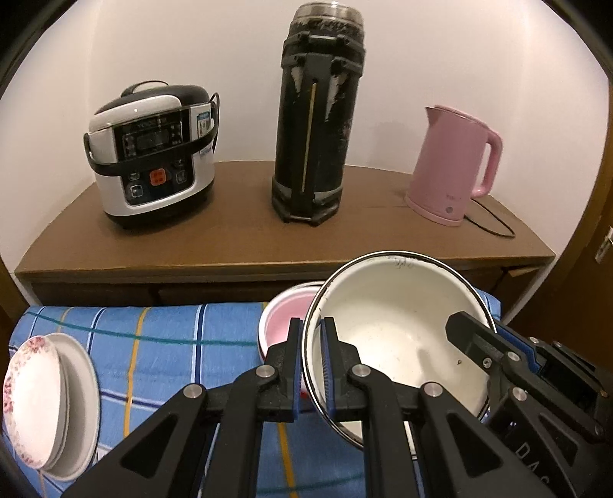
Nearer to camera: the blue checked cloth at (161, 337), or the wooden shelf at (245, 238)? -> the blue checked cloth
Does the camera see the point at (414, 151) from a shorter distance than the point at (262, 112)? Answer yes or no. -> no
Need depth of the point at (183, 366) from the camera. -> 20.4 centimetres
Please report the distance between the lens and the point at (390, 115). -> 52.6 centimetres
Distance between the blue checked cloth at (161, 337) and the wooden shelf at (245, 238) please -> 16.8 centimetres
depth check: the point at (290, 346) vs the point at (308, 249), which is farther -> the point at (308, 249)
Report the depth value at the point at (145, 207). -> 26.0 centimetres
